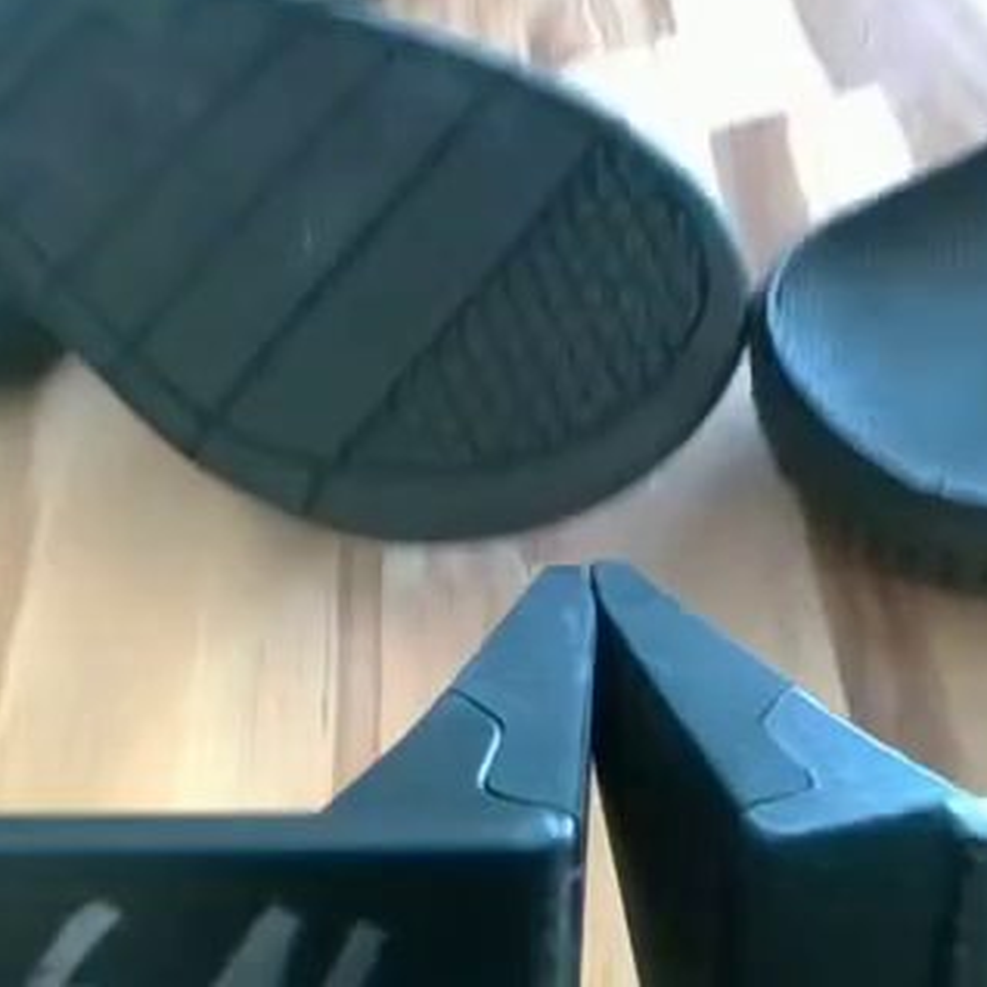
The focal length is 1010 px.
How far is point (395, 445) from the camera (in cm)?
18.1
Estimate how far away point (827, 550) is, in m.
0.193
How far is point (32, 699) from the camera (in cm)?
22.5
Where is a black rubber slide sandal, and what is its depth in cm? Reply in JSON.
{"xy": [374, 262], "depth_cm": 18.9}
